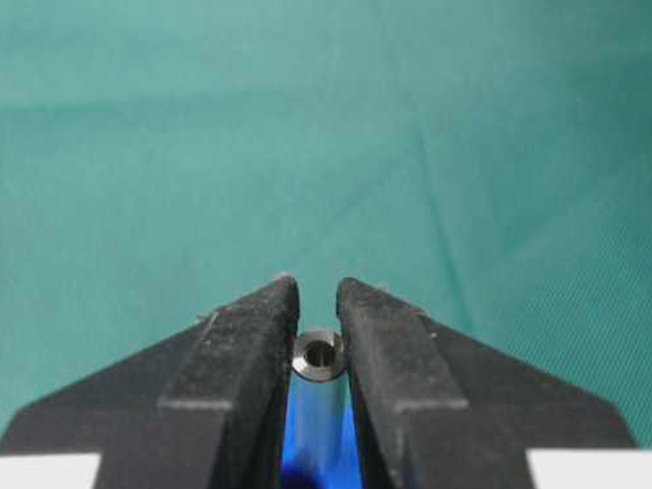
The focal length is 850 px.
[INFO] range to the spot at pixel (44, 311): 10.8in.
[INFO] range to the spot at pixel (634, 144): 13.3in.
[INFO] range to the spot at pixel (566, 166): 12.9in.
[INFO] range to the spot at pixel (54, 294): 10.9in.
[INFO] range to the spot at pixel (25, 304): 10.8in.
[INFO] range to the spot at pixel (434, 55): 14.0in.
